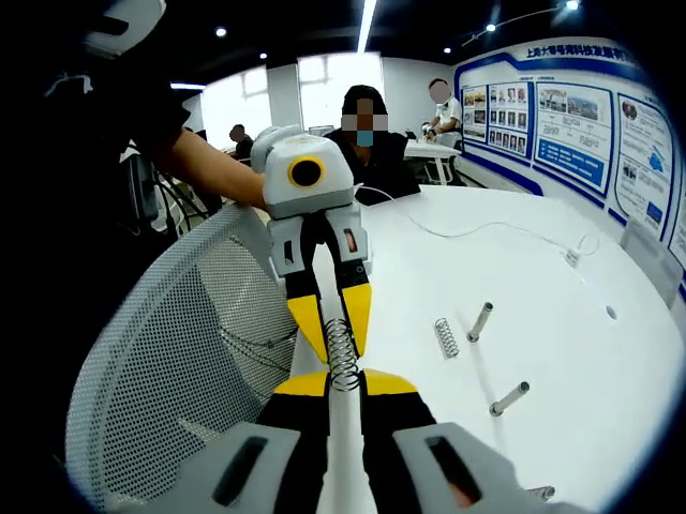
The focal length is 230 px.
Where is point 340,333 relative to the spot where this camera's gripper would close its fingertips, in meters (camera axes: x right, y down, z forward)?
(-0.008, -0.018, 0.016)

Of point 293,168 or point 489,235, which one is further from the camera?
point 489,235

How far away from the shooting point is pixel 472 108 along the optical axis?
113.22 inches

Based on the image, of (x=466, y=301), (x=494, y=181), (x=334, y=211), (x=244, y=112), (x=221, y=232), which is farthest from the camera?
(x=244, y=112)

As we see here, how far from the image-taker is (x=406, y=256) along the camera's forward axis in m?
0.40

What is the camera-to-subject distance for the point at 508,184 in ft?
8.31

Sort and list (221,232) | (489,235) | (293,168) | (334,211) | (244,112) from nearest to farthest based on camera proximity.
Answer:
(293,168) < (334,211) < (221,232) < (489,235) < (244,112)

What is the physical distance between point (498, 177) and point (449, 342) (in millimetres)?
3672

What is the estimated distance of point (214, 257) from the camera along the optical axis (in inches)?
9.34

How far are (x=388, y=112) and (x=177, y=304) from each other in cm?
471.5

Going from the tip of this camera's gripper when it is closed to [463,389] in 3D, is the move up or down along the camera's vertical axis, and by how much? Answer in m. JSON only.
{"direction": "down", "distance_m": 0.070}

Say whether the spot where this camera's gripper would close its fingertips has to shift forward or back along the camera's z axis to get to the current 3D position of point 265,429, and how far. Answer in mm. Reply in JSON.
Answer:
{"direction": "back", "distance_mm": 75}

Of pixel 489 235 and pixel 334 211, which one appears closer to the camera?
pixel 334 211

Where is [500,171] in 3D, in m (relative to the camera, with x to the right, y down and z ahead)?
(2.355, -1.440, 2.679)

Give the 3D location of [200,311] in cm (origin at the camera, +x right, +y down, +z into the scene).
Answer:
(-15.7, 4.9, 20.4)

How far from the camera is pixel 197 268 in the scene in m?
0.21

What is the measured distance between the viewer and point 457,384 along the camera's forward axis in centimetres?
19.7

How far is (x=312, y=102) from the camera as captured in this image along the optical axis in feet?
11.84

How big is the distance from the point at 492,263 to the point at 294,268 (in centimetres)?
36.8

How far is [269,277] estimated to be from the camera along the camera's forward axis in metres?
0.32

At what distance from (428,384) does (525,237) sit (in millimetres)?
478

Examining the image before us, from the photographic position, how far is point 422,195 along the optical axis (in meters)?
0.67

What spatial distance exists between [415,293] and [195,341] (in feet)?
0.95

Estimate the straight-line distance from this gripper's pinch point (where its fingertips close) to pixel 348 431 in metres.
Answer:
0.10

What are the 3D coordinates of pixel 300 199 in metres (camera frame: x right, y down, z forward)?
(-0.038, -0.054, 0.179)

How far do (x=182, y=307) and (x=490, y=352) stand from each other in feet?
1.15
